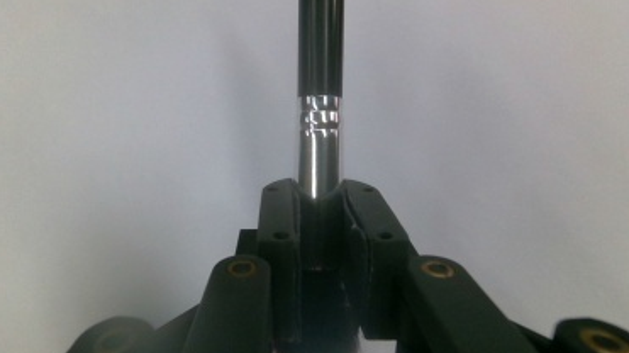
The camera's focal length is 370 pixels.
**Question:** I need the length of the silver ferrule.
A) 2.5 cm
B) 1.4 cm
**Answer:** A

**Question:** What depth does the camera see the silver ferrule at?
A) 41.9 cm
B) 9.2 cm
C) 19.6 cm
D) 89.4 cm
**Answer:** B

